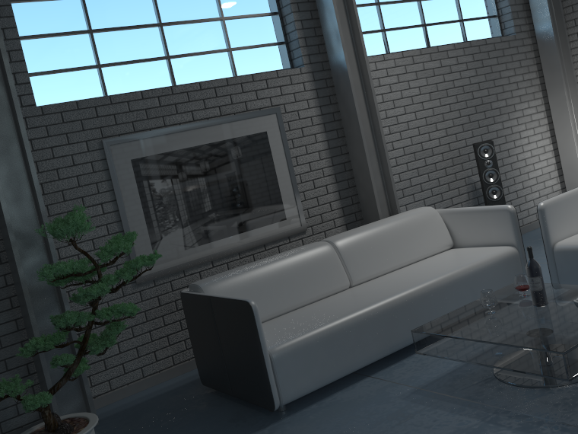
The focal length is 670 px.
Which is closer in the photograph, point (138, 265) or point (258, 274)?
point (138, 265)

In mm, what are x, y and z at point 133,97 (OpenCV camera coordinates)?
(-1086, -836, 4650)

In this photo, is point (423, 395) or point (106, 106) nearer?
point (423, 395)

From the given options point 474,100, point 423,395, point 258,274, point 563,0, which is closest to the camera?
point 423,395

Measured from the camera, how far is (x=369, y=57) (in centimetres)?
590

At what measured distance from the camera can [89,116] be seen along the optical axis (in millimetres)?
4469

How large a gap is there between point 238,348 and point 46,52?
2426 millimetres

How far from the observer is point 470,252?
4.86 metres

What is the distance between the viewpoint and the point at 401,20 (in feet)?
21.0

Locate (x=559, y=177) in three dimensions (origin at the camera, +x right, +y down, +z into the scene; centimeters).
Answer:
(290, -43, 735)

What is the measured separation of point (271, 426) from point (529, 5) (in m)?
5.61

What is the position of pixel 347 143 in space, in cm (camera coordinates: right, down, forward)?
(49, -61, 558)

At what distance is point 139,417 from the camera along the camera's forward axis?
4.10 meters

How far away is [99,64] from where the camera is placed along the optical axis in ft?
15.4

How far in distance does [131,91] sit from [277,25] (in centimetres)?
146

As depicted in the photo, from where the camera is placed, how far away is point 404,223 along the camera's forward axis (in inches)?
198

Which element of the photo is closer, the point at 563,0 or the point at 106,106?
the point at 106,106

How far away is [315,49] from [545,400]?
3.40 meters

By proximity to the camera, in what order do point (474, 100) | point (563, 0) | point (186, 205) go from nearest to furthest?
point (186, 205)
point (474, 100)
point (563, 0)

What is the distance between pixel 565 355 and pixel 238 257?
8.78 feet

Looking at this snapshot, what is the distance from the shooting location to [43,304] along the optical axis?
4.05 metres

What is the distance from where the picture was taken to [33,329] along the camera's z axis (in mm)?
3933

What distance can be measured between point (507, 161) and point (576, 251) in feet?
8.56
